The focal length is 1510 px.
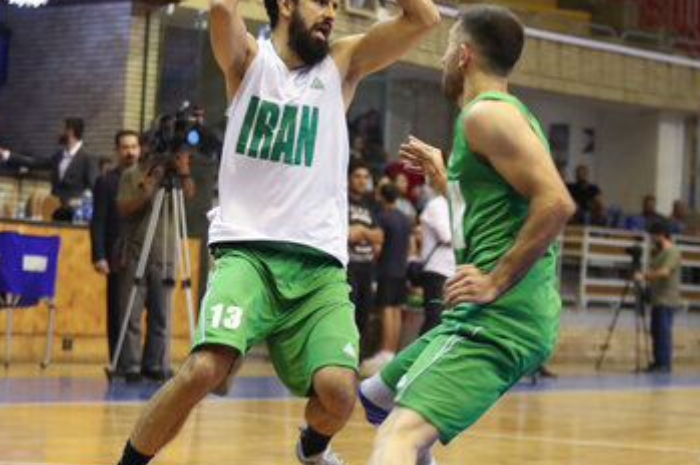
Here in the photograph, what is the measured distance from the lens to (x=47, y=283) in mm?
14033

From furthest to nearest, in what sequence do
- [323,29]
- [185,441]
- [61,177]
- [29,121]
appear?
[29,121] > [61,177] > [185,441] > [323,29]

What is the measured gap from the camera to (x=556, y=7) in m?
27.8

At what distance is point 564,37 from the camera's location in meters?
25.5

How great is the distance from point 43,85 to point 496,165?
55.0 feet

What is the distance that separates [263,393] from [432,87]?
48.8ft

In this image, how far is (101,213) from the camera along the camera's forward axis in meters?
12.2

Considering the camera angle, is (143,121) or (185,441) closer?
(185,441)

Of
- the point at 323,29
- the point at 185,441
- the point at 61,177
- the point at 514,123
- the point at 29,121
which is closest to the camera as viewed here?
the point at 514,123

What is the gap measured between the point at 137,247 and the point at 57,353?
3.25m

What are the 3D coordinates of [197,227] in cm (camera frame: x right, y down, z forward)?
(-179, -6, 1771)

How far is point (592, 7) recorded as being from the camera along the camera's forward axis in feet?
91.8

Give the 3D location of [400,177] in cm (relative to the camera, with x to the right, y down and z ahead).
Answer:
(52, -57, 1565)

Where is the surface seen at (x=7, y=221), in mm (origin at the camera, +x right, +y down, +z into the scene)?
(-3249, -104, 14277)

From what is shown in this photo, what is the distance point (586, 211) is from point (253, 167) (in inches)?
792

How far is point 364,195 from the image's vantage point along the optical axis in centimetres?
1490

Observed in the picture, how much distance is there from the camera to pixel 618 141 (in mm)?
29476

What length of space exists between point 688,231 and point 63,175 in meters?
15.0

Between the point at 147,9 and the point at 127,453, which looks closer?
the point at 127,453

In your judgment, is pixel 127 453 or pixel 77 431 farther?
pixel 77 431

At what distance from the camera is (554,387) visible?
15183 millimetres

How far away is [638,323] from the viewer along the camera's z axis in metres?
21.3

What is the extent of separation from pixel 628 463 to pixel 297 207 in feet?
12.3
